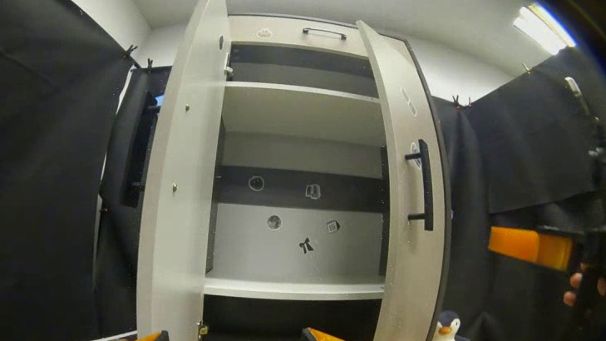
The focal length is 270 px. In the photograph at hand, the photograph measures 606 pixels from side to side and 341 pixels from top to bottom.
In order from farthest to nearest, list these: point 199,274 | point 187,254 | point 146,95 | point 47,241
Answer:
1. point 146,95
2. point 47,241
3. point 199,274
4. point 187,254

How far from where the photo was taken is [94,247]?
2.229 feet

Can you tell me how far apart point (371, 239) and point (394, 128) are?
0.485m

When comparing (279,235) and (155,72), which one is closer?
(279,235)

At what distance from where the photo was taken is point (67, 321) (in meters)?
0.458

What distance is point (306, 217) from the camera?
727 mm

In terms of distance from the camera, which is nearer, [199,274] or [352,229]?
[199,274]

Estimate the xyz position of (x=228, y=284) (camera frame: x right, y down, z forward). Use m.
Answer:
(-0.127, 0.228, 0.414)

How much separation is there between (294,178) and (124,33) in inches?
81.49

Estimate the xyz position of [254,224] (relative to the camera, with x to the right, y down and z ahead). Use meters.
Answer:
(-0.129, 0.166, 0.694)

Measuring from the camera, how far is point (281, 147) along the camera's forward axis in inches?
30.55

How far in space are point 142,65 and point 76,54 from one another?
525 mm

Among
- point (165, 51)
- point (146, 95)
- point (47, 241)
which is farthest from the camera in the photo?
point (165, 51)

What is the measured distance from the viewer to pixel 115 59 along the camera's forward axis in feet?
2.828

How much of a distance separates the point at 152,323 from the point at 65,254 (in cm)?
73.4

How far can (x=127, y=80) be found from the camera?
0.992m

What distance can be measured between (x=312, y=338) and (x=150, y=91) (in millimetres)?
1231

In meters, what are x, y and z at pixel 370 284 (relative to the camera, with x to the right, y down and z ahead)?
(0.167, 0.279, 0.542)

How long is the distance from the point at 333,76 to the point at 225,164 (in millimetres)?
425

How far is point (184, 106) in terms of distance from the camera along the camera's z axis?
0.807ft

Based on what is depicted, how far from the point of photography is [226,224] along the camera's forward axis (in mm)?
679

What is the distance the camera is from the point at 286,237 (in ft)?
2.302

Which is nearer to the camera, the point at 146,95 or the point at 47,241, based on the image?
the point at 47,241
